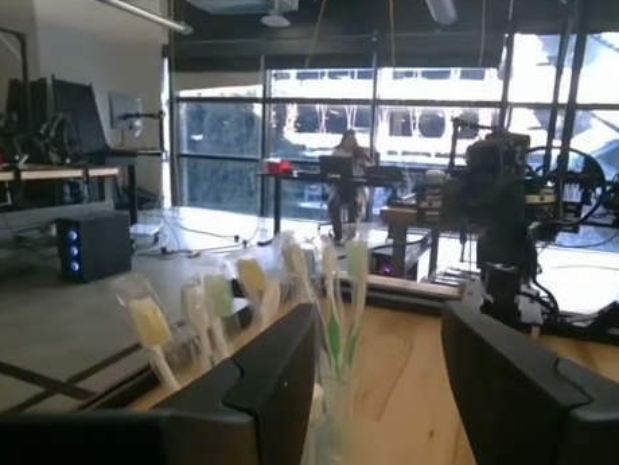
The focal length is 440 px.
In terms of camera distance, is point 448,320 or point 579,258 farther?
point 579,258

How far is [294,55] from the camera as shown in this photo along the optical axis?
5076mm

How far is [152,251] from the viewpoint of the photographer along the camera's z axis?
444.8 centimetres

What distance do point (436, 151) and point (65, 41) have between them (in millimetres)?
4009

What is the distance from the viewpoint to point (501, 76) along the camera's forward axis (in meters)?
4.194

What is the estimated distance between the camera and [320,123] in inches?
198.42

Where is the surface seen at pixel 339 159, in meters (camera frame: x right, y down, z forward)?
(0.329, -0.771, 4.638)

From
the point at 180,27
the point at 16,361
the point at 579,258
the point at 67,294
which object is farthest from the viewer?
the point at 180,27

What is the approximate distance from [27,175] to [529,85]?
14.310 feet

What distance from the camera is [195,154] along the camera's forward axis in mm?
5707

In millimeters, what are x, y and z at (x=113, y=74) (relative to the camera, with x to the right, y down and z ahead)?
(-2211, -1787, 5127)

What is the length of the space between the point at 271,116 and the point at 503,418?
212.76 inches

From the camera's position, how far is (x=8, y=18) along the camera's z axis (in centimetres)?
428.2

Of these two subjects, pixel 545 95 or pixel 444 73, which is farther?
pixel 444 73

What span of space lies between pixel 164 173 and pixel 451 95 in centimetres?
353.1

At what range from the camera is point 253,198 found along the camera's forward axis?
5.473 metres

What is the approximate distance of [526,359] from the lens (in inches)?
2.76

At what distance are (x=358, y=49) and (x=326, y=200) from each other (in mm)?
1691

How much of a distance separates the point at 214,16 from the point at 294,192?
237.6 centimetres

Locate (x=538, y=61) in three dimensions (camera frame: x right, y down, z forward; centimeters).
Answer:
(221.9, -165.6, 404.0)

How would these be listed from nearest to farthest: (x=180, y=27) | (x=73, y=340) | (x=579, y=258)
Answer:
1. (x=73, y=340)
2. (x=579, y=258)
3. (x=180, y=27)

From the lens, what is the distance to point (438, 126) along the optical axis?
4.445 m

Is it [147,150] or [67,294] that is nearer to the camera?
[67,294]
